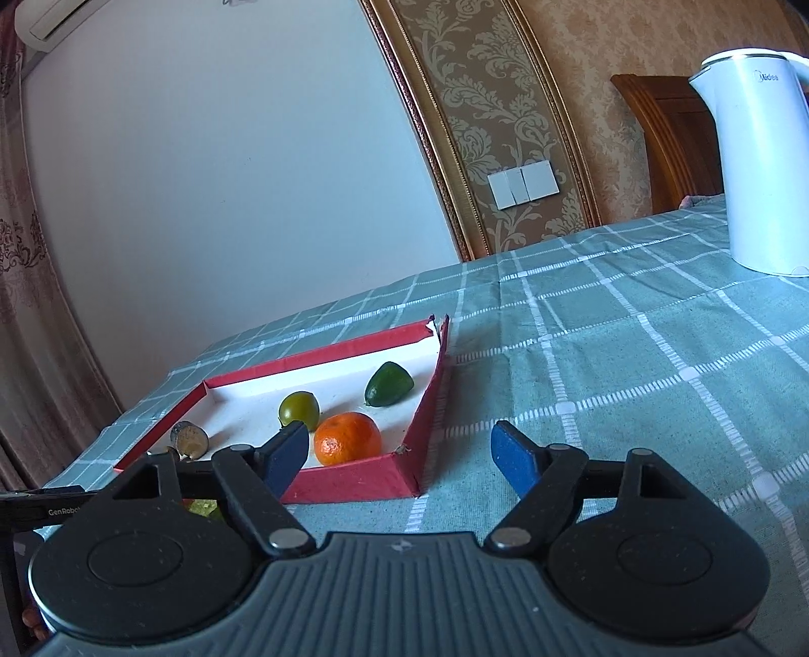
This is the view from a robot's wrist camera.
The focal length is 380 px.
The estimated distance from the orange at <347, 436> to the red box at <234, 407> is 24.7 cm.
The estimated distance from the green avocado-like fruit at <389, 386> to the green tomato at <302, 407> is 7.4 cm.
The width across the green avocado-like fruit at <389, 386> works out to 4.0 cm.
Of the red box at <234, 407> and the green tomato at <302, 407>, the one sitting further away is the red box.
Of the orange at <347, 436> and the green avocado-like fruit at <389, 386>, the shallower in depth is the orange.
